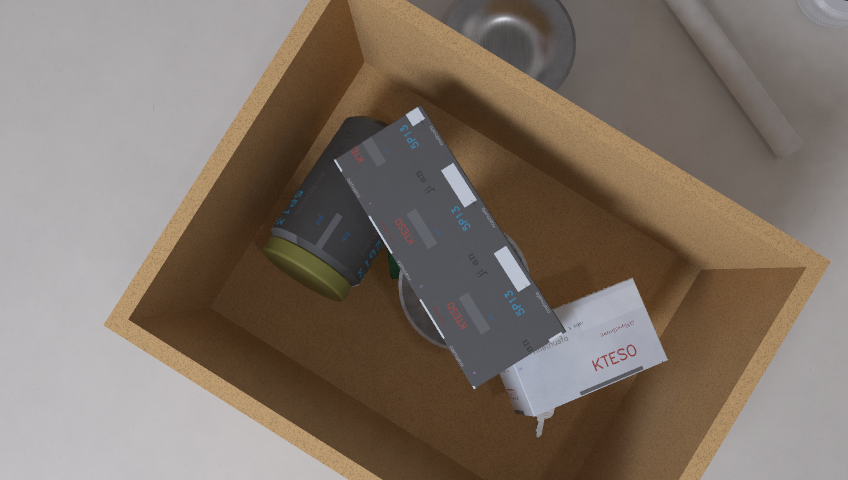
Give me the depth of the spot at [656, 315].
roughly 784 millimetres
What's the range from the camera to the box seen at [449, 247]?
roughly 585 millimetres
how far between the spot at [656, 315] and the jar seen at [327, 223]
roughly 330 millimetres
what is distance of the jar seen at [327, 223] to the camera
roughly 667 millimetres
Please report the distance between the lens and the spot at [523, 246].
roughly 786 millimetres
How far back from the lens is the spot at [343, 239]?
roughly 669 millimetres
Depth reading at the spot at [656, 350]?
roughly 654 millimetres
